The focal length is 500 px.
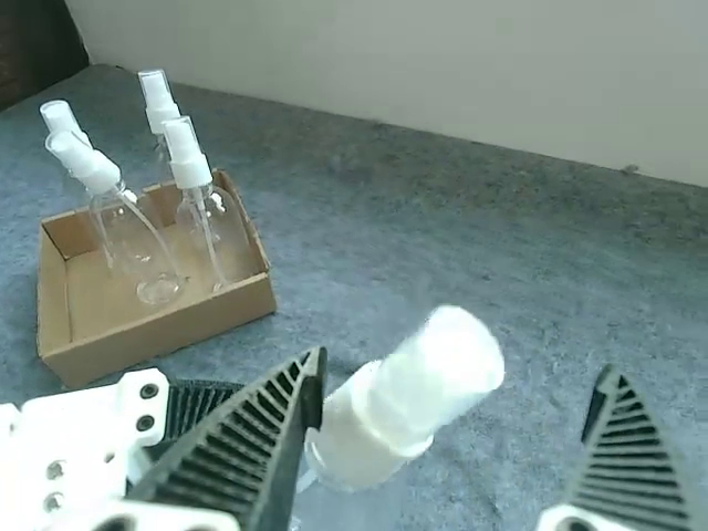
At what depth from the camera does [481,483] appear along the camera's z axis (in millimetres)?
287

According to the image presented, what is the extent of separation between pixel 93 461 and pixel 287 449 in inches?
2.91

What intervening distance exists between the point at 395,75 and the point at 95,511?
1.677 feet

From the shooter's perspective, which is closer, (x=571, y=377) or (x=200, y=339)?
(x=571, y=377)

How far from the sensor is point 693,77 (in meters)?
0.40

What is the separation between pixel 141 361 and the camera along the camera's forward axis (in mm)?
352

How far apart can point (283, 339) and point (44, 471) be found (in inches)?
9.18

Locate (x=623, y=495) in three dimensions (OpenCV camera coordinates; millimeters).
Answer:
(41, 36, 79)

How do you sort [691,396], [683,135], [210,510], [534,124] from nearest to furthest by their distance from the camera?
1. [210,510]
2. [691,396]
3. [683,135]
4. [534,124]

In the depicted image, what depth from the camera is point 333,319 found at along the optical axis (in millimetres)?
374

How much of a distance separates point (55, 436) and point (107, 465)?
18 millimetres

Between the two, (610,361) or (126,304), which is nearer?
(610,361)

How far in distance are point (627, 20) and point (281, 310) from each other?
35.6cm

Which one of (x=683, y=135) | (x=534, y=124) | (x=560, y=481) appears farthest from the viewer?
(x=534, y=124)

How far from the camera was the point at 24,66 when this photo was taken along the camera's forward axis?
2.139 ft

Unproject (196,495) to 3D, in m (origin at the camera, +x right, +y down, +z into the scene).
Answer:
(-0.027, 0.036, 0.079)

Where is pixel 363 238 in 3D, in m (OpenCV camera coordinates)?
(-0.003, -0.024, 0.434)

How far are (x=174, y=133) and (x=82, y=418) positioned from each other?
0.663 ft

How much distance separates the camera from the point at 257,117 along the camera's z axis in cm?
58.6

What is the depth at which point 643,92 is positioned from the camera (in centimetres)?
42.7

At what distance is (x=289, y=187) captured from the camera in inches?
19.29

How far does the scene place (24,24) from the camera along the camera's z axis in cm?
63.3

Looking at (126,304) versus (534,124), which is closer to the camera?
(126,304)
